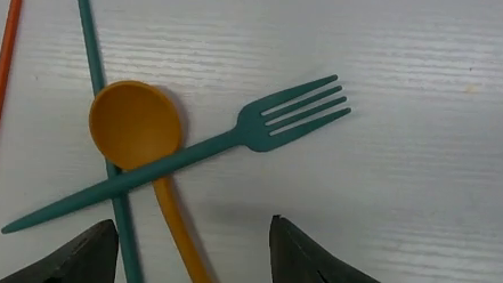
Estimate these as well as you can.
Operator: Which half of the photo could you skip when looking for the orange spoon seen at (134, 118), right or left?
Robot: right
Operator: In a list sorted by decreasing x-coordinate, would an object exactly at the image centre come before or after the orange spoon seen at (134, 118)?
Robot: before
